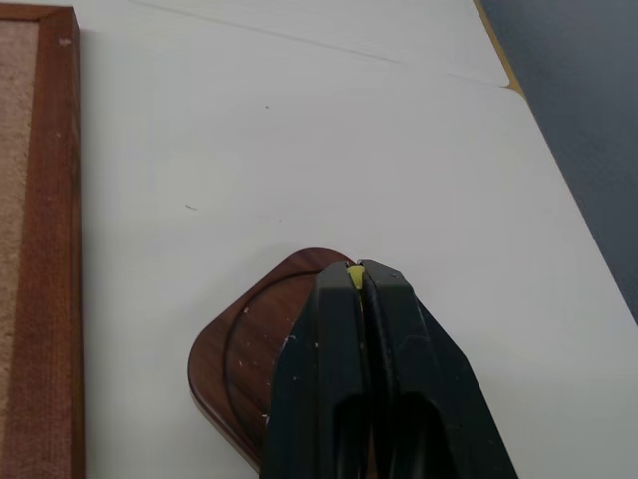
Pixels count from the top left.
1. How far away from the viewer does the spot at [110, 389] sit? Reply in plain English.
Measured from the camera, the spot at [110, 389] is 0.133m away.
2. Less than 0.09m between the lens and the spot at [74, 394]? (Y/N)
N
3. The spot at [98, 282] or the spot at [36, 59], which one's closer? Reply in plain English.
The spot at [36, 59] and the spot at [98, 282] differ in depth, and the closer of them is the spot at [98, 282].
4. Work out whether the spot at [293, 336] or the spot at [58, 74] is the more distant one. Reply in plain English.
Seen from the camera, of the spot at [293, 336] and the spot at [58, 74] the further one is the spot at [58, 74].
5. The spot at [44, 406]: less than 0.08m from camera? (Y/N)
N
